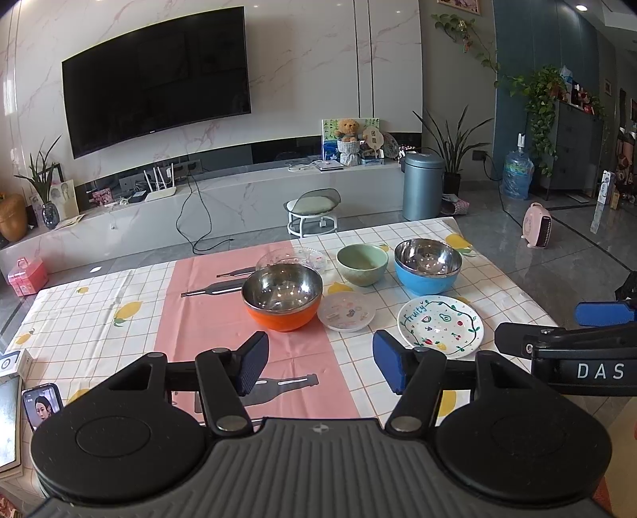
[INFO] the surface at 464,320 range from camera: 438 millimeters
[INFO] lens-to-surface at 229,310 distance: 503 millimeters
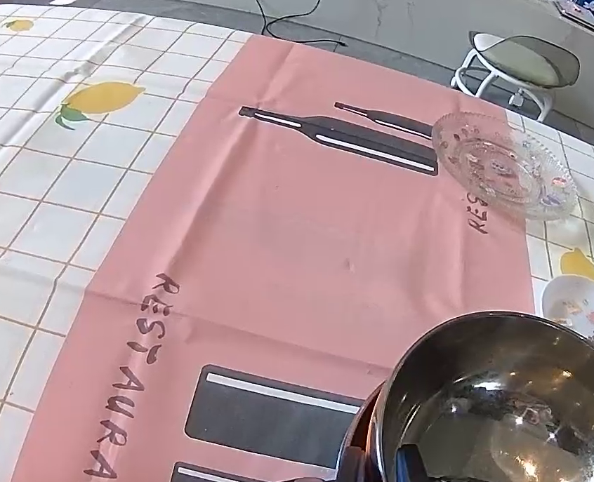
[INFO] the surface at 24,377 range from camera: 248 millimeters
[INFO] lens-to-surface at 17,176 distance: 347 millimeters
